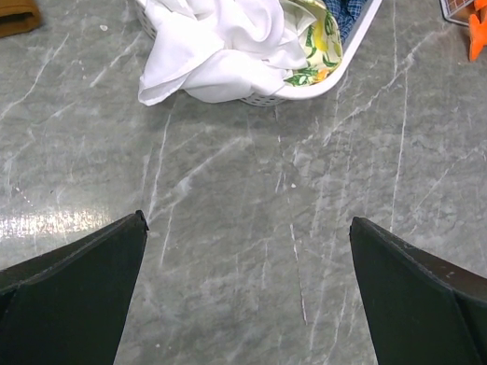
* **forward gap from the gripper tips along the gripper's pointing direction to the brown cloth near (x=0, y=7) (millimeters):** 226
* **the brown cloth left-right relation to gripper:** left
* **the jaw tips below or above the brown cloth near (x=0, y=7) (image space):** below
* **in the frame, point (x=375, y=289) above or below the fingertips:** below
